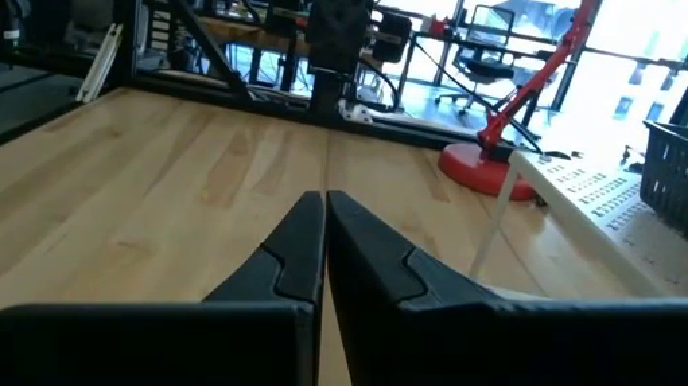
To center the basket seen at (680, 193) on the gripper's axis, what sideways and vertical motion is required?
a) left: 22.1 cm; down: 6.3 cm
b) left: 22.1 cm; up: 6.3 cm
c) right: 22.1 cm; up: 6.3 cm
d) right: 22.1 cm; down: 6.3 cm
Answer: d)
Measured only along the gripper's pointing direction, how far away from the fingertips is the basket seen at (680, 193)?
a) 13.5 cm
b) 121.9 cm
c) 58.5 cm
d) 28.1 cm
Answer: a)
